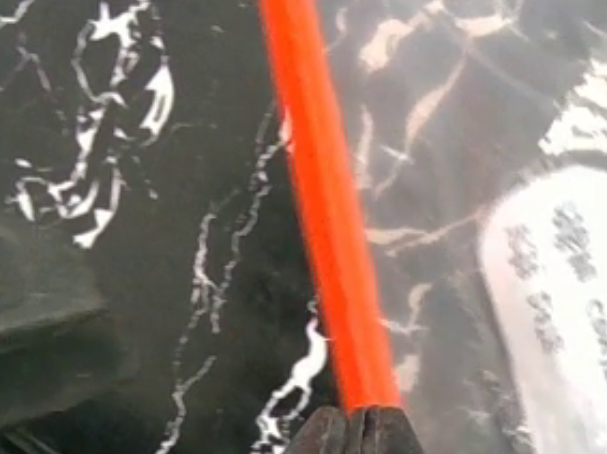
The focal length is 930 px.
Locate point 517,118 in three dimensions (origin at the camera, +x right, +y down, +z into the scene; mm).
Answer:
(68, -34, 292)

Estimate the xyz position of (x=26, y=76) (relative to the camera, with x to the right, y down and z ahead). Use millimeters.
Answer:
(-107, -58, 386)

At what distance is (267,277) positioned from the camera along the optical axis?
32.3 cm

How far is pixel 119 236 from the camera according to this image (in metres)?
0.353

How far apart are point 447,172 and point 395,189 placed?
1.8cm

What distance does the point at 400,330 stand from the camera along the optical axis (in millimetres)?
298

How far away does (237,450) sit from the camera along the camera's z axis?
317 mm

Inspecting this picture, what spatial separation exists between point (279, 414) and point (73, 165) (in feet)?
0.423

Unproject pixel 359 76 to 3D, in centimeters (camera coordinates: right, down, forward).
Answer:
(2.0, -5.0, 32.0)

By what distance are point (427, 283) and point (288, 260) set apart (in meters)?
0.051

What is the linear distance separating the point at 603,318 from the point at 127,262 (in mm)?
174

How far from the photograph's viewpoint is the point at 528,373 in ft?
0.905

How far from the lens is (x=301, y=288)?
316mm

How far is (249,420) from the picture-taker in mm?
317

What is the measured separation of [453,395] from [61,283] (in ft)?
0.512

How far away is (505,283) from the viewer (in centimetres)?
28.4

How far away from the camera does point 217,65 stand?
34.6 centimetres
